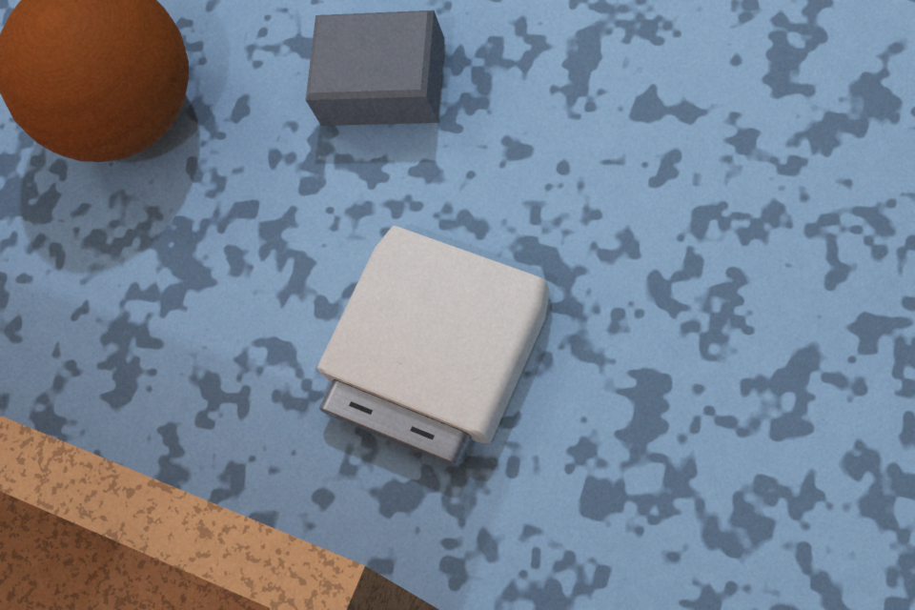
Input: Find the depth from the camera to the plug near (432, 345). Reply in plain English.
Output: 27.5 centimeters, roughly.
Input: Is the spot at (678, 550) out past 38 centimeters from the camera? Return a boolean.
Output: False
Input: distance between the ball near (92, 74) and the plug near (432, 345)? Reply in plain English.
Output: 9.4 centimeters
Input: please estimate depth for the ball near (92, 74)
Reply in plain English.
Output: Roughly 28.1 centimeters from the viewpoint.
